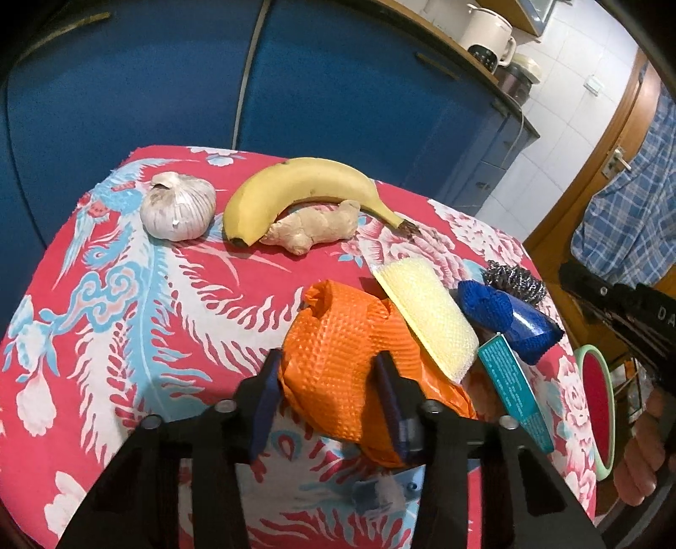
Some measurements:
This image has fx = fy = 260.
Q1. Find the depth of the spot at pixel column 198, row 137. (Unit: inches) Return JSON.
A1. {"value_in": 12.1}

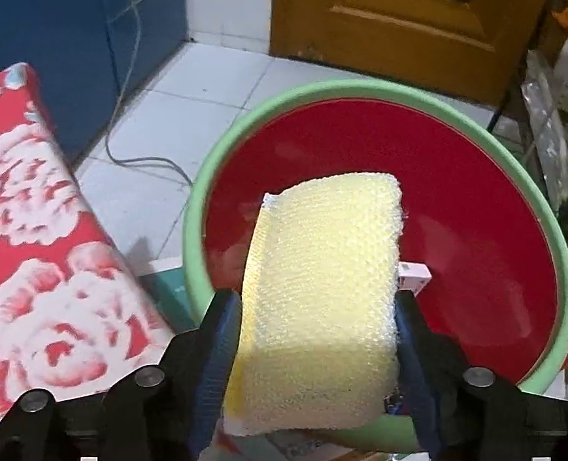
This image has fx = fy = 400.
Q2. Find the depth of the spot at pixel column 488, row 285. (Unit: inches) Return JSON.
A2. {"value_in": 11.9}

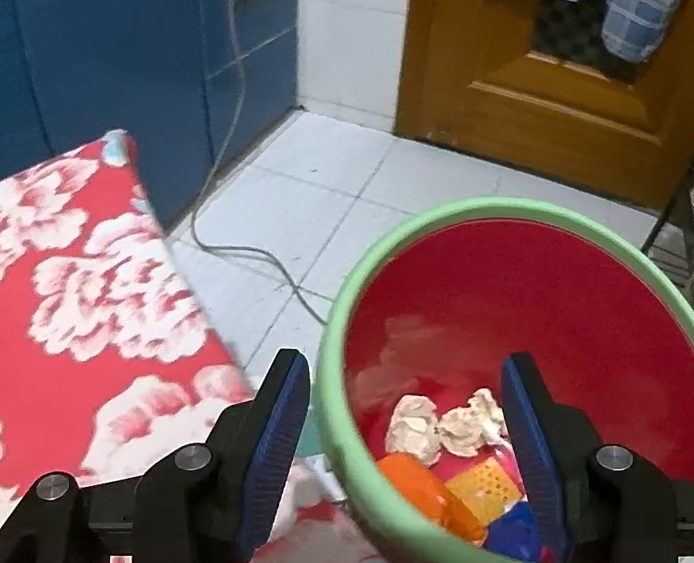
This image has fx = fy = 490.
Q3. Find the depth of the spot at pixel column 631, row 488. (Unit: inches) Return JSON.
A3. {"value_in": 2.6}

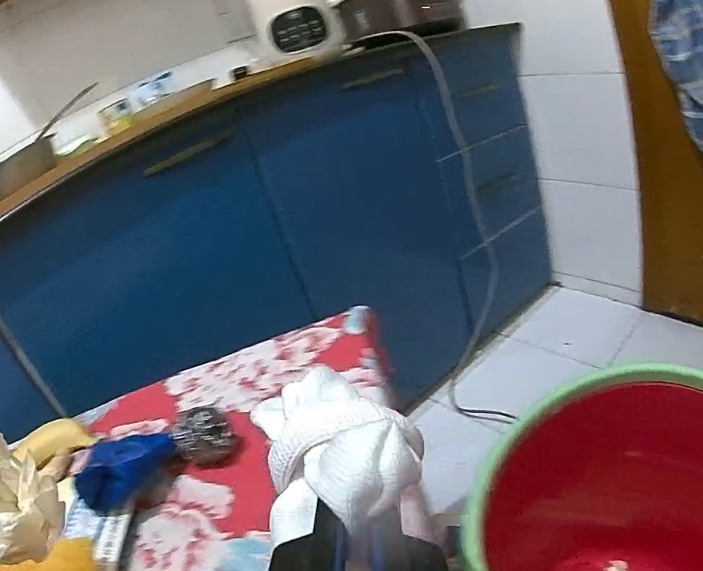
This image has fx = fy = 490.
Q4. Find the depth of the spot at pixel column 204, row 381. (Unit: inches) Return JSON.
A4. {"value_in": 18.0}

